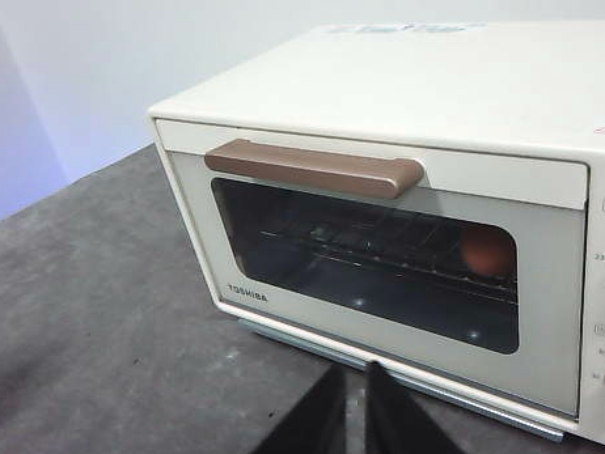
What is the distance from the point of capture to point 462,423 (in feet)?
1.252

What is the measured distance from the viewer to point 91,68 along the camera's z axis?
104.9cm

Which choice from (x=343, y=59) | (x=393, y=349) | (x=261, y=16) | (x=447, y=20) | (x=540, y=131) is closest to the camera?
(x=540, y=131)

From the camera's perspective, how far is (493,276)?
12.28 inches

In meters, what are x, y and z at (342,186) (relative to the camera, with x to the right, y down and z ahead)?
(0.021, -0.021, 0.304)

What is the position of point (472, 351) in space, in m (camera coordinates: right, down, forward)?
(0.103, 0.076, 0.351)

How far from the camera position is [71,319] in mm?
586

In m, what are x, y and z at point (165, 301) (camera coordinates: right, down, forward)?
(-0.131, 0.072, 0.579)

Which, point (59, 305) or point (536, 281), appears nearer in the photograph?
point (536, 281)

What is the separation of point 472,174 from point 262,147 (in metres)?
0.131

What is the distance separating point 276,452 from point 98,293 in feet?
1.872

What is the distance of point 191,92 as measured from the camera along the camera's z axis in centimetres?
43.1

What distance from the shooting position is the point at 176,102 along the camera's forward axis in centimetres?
41.6

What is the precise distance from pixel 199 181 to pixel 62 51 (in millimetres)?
750

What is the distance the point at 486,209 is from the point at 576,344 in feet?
0.284

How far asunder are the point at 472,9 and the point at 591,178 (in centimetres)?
49.0

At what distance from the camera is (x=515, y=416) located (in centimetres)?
35.0

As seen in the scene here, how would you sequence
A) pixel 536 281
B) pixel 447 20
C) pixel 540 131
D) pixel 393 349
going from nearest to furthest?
1. pixel 540 131
2. pixel 536 281
3. pixel 393 349
4. pixel 447 20

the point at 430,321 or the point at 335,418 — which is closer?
the point at 335,418

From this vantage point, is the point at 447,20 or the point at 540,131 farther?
the point at 447,20

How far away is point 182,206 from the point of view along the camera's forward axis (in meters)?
0.462

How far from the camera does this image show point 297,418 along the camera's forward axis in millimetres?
96

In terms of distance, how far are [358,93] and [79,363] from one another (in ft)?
1.119
